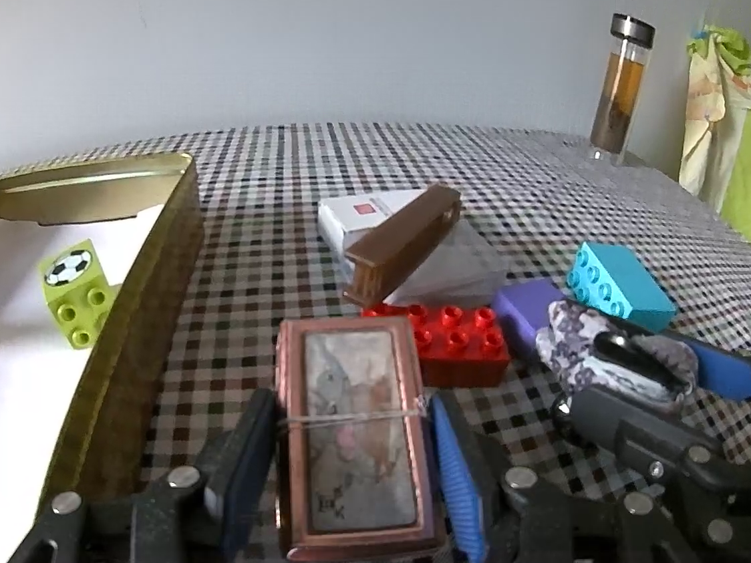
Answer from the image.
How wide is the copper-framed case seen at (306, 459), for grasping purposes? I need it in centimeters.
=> 3.9 centimeters
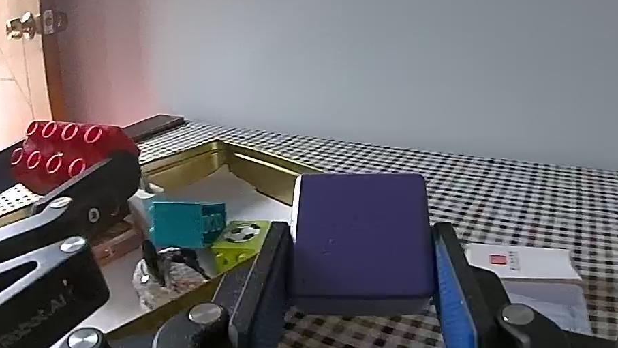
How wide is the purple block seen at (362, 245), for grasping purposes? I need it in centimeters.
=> 3.7 centimeters
